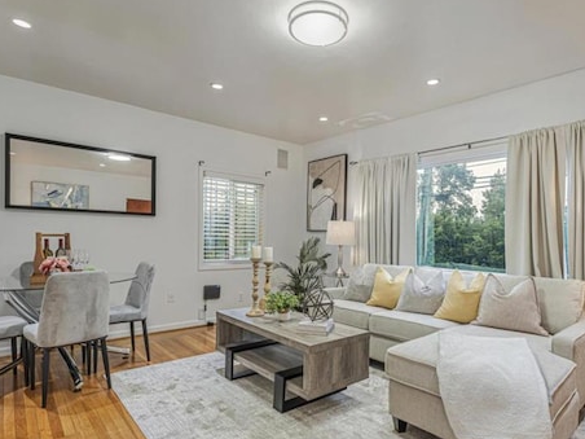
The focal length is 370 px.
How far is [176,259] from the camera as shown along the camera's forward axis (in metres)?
4.83

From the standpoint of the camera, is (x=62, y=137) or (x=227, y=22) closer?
(x=227, y=22)

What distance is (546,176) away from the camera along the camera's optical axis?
3.16 m

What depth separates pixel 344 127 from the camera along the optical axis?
5058 mm

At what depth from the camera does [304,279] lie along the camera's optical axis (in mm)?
5317

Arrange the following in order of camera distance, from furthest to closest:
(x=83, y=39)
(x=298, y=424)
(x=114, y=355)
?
(x=114, y=355), (x=83, y=39), (x=298, y=424)

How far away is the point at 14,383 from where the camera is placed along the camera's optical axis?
3039mm

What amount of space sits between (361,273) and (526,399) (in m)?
2.61

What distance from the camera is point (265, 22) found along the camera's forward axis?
2.63 meters

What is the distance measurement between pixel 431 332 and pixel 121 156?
3.85 m

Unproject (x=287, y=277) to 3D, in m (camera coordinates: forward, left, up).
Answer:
(5.82, 0.06, -0.94)

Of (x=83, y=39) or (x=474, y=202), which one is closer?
(x=83, y=39)

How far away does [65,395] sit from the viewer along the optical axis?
2.82 m

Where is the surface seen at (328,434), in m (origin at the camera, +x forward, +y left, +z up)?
(2.19, -0.22, -1.34)

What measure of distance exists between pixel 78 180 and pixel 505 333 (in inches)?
173

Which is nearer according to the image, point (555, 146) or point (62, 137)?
point (555, 146)

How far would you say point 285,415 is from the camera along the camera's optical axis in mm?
2449

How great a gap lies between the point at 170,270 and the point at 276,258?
1665 millimetres

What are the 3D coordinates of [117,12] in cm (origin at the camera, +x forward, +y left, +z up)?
(262, 116, 137)

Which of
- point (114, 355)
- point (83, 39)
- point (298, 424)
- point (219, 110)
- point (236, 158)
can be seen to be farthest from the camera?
point (236, 158)

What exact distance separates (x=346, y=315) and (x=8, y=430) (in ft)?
8.96

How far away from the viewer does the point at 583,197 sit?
2.95 metres

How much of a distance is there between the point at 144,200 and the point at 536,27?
418 centimetres
